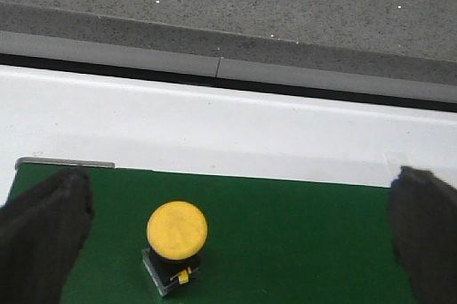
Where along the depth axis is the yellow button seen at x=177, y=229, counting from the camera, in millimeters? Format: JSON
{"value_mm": 269}
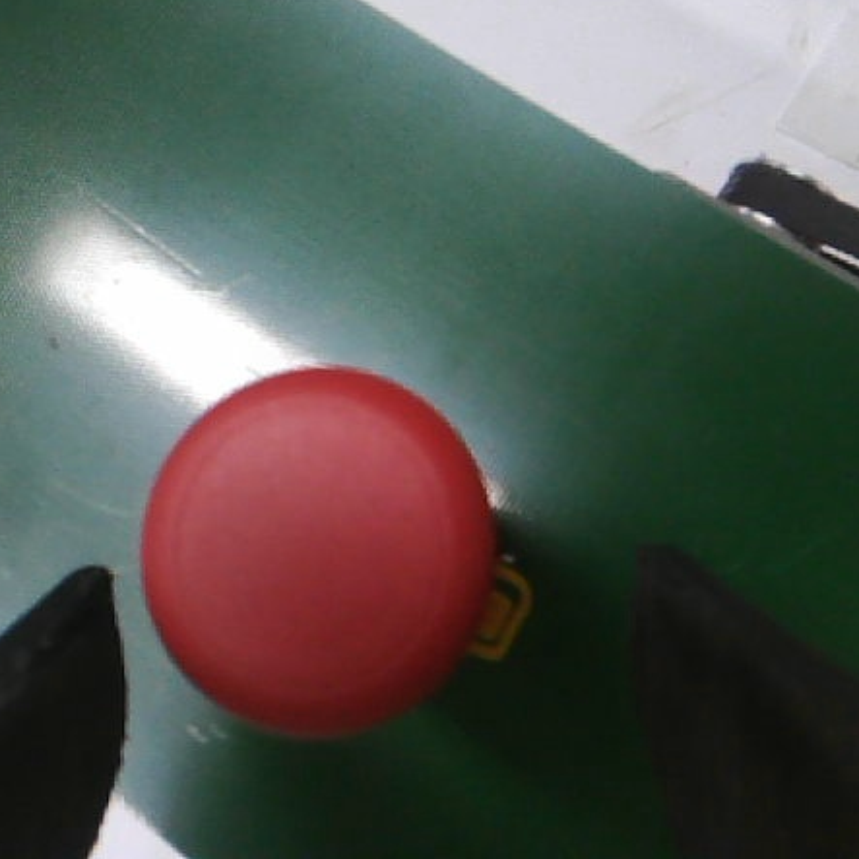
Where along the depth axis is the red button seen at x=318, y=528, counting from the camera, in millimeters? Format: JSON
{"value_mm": 104}
